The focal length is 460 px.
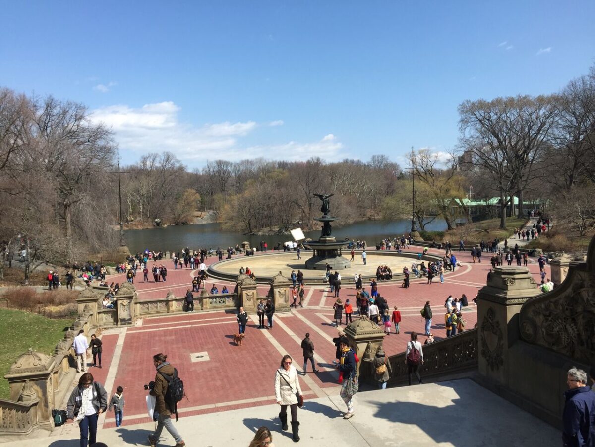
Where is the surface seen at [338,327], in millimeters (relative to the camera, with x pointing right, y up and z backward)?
(1625, -4106, -18078)

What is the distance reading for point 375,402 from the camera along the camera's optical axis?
7219 millimetres

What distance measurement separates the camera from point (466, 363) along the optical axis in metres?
8.48

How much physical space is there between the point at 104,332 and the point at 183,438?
13173mm

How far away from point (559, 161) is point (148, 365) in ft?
190

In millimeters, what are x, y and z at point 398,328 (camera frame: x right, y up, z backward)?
(3758, -3888, -16953)

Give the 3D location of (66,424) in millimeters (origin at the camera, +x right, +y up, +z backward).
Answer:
(-4976, -4335, -9812)

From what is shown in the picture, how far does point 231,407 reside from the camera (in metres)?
10.5

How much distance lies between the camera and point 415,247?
47750mm

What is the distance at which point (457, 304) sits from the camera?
1842 cm

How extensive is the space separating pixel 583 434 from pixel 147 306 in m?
18.6

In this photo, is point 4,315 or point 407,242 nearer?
point 4,315

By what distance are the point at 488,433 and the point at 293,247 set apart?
41373 millimetres

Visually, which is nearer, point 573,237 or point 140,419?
point 140,419

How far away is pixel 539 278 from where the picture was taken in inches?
1092

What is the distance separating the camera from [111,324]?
1877cm

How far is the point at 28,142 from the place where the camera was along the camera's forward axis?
31.2m

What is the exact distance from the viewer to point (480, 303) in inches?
301

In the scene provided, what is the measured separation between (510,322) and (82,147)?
40610 mm

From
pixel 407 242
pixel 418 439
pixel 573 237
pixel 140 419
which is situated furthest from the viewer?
pixel 407 242

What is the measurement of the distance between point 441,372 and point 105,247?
34524mm

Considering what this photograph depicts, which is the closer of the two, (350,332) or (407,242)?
(350,332)

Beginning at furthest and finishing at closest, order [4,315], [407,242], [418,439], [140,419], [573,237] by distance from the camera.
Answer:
[407,242], [573,237], [4,315], [140,419], [418,439]
